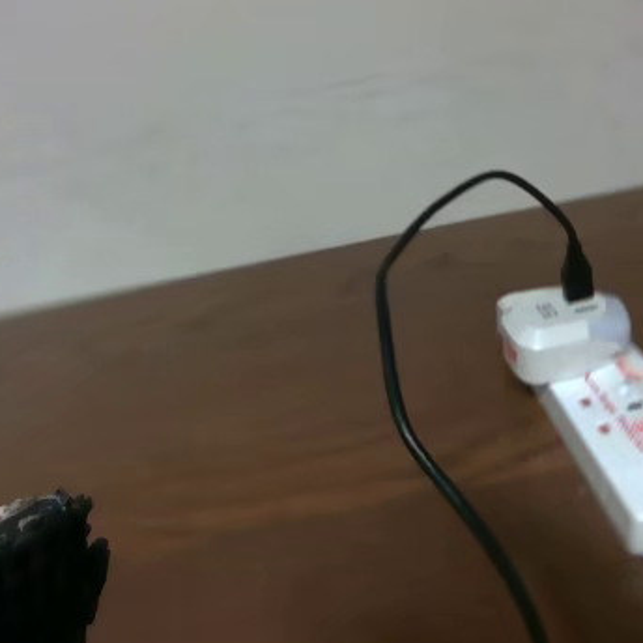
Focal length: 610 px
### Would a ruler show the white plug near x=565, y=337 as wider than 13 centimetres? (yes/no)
no

